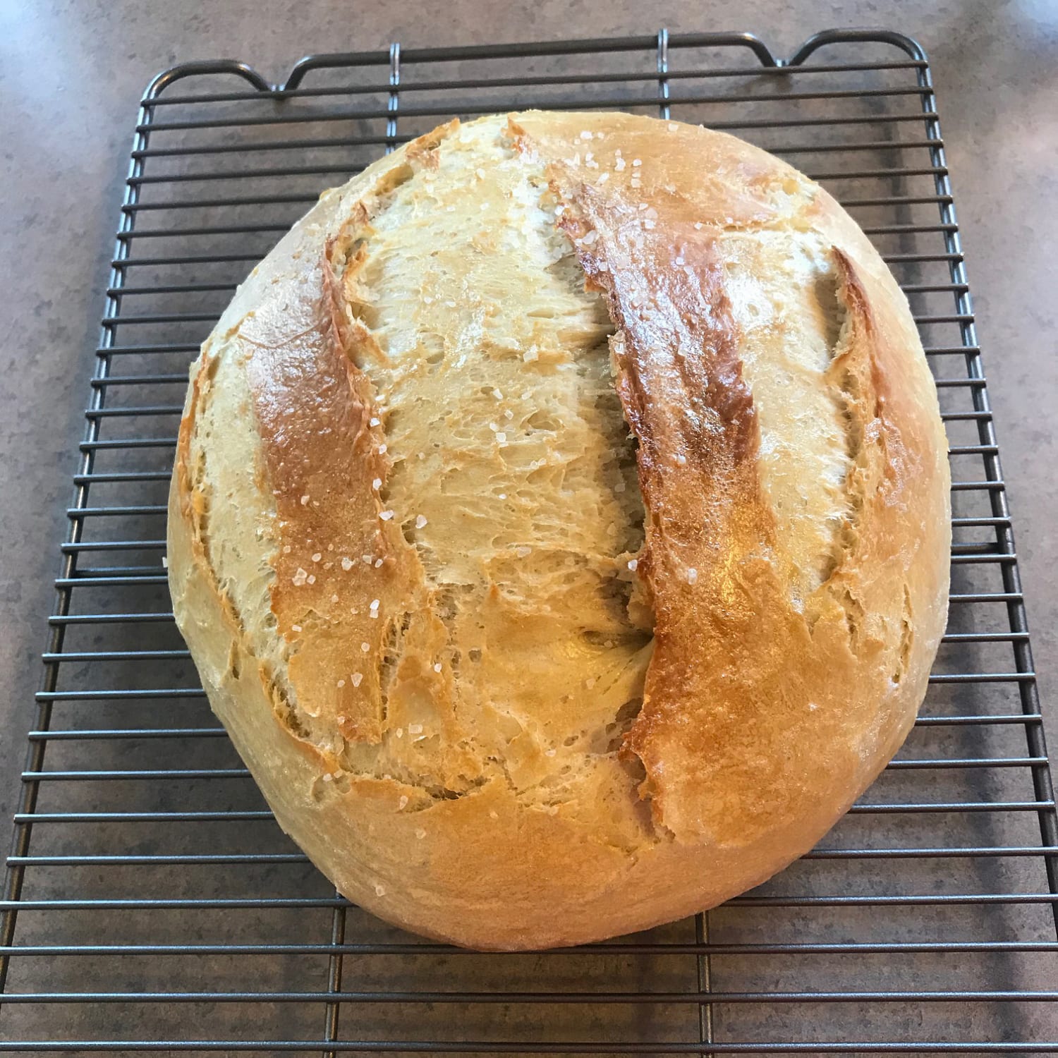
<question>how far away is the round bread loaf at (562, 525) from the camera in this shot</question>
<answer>Roughly 11.3 inches</answer>
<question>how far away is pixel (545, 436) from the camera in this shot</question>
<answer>Roughly 11.5 inches</answer>
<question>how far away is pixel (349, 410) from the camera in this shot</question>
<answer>Roughly 11.7 inches</answer>
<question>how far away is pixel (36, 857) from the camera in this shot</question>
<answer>Roughly 14.1 inches</answer>
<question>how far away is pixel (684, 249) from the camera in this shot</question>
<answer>Roughly 12.2 inches</answer>
